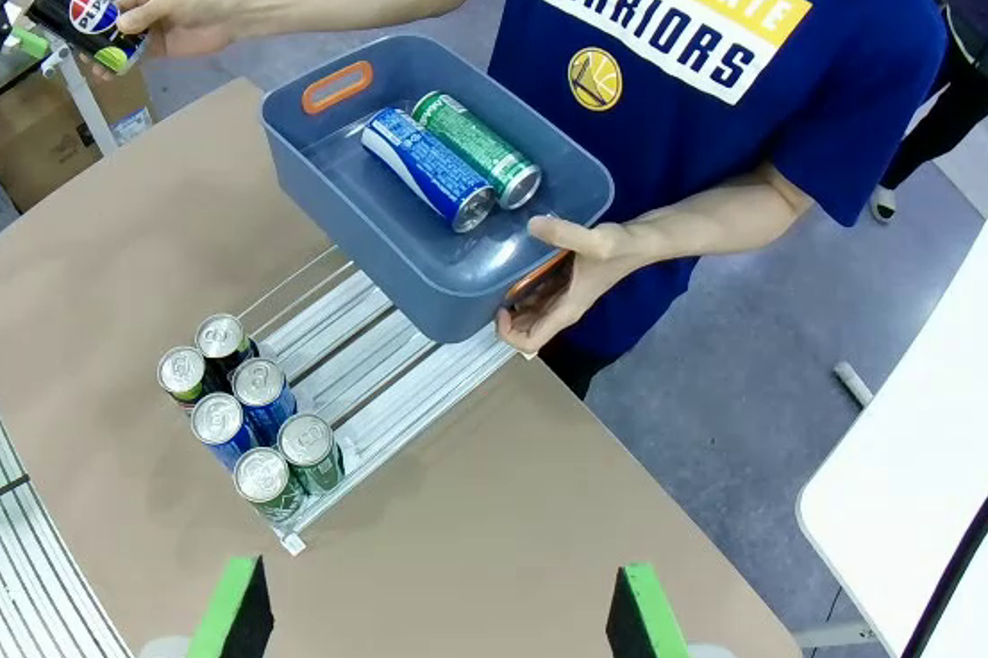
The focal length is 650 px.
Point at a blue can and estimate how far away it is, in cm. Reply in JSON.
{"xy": [417, 156], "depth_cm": 54.5}
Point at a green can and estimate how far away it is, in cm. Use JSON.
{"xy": [515, 179], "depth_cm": 54.1}
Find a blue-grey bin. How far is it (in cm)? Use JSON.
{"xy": [476, 269], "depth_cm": 56.8}
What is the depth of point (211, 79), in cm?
210.6
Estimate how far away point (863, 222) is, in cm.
202.8
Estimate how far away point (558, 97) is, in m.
0.604
